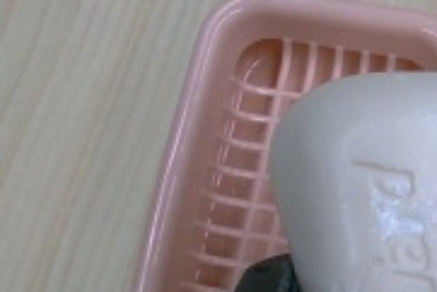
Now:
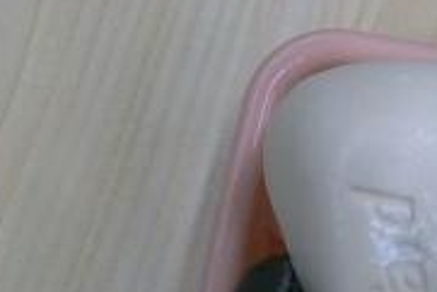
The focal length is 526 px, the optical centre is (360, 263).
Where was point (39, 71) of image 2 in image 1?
[53, 33]
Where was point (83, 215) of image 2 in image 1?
[81, 139]
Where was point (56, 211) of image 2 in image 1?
[61, 136]
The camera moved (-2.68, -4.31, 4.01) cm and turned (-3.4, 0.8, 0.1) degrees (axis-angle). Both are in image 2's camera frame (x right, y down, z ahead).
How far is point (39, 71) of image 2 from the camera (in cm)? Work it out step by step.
In image 1: (53, 33)
Lens distortion: small
With the camera's turn undone = (53, 33) rotated by (3.4, -0.8, -0.1) degrees = (34, -7)
Shift in y = -7 - 71 = -78 px
Pixels from centre = -7 - 263 = -270 px
Depth = (focal length × move down - pixels from centre × move ahead) / shift = (526 × (-4.31) - (-270) × 4.01) / (-78) = (-2267.06 - (-1082.7)) / (-78) = -1184.36 / (-78) = 15.2 cm
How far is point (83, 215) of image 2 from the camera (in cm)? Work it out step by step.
In image 1: (81, 139)
Lens distortion: small
With the camera's turn undone = (81, 139) rotated by (3.4, -0.8, -0.1) degrees = (67, 105)
Shift in y = 105 - 215 = -110 px
Pixels from centre = 105 - 263 = -158 px
Depth = (focal length × move down - pixels from centre × move ahead) / shift = (526 × (-4.31) - (-158) × 4.01) / (-110) = (-2267.06 - (-633.58)) / (-110) = -1633.48 / (-110) = 14.8 cm
